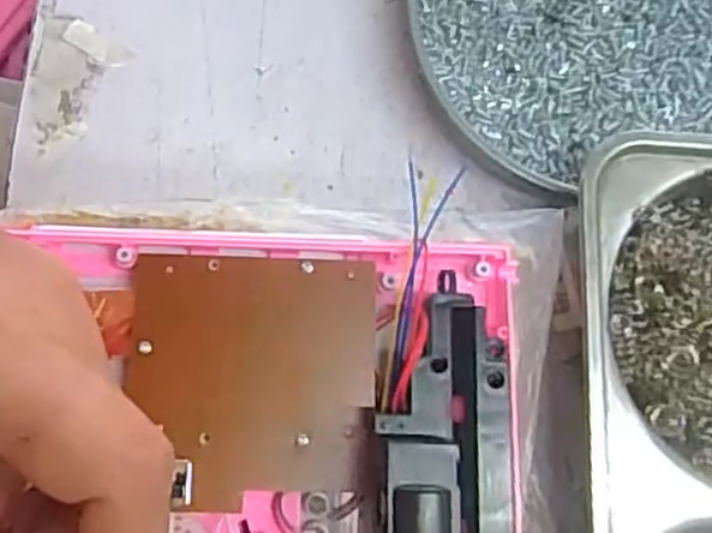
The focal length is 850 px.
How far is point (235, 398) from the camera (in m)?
0.25
